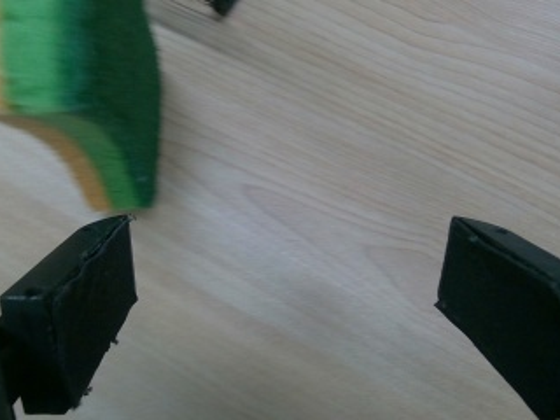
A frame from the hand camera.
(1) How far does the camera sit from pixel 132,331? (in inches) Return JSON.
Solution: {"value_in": 5.8}
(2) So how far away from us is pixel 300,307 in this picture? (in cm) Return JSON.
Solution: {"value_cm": 15.9}
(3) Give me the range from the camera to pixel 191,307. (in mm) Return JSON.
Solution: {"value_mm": 153}
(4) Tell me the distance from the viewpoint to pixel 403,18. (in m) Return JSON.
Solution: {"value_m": 0.204}
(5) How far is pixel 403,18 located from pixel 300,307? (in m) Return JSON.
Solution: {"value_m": 0.158}
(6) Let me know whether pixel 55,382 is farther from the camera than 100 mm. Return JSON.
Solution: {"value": false}
